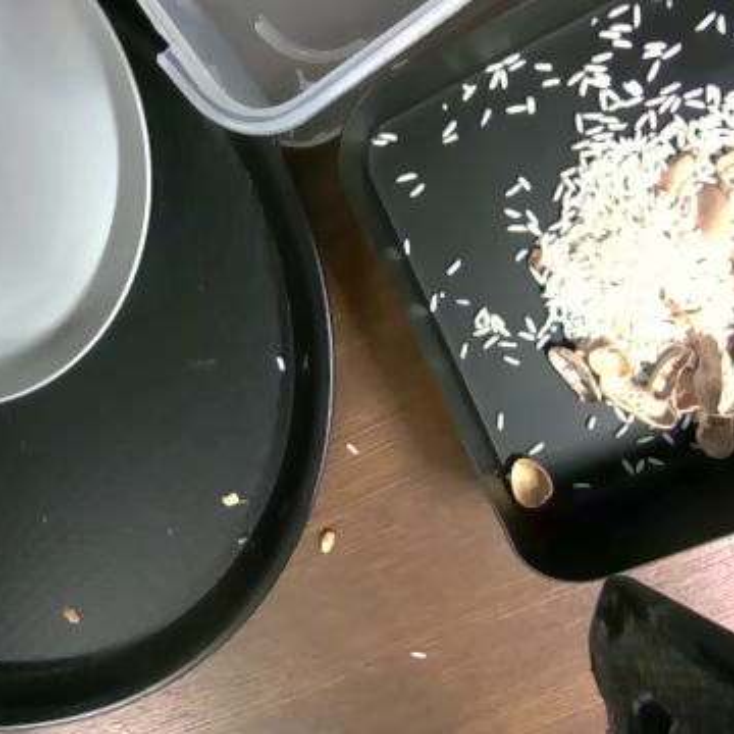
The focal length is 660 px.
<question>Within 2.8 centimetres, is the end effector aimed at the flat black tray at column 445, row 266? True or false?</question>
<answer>false</answer>
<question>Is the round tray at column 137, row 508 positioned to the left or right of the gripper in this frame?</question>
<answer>Left, as far as I can tell.</answer>
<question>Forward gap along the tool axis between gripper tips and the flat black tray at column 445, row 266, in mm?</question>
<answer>Around 172 millimetres forward.</answer>
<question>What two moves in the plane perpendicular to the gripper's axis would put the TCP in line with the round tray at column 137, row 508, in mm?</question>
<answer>It's 62 millimetres left and 110 millimetres down.</answer>
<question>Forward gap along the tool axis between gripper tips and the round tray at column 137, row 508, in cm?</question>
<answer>17.0 centimetres more.</answer>
